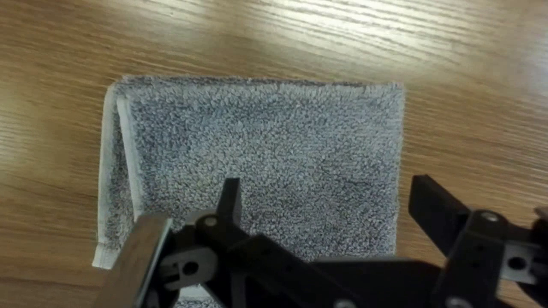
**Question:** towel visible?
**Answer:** Yes.

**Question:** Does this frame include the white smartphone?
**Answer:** No.

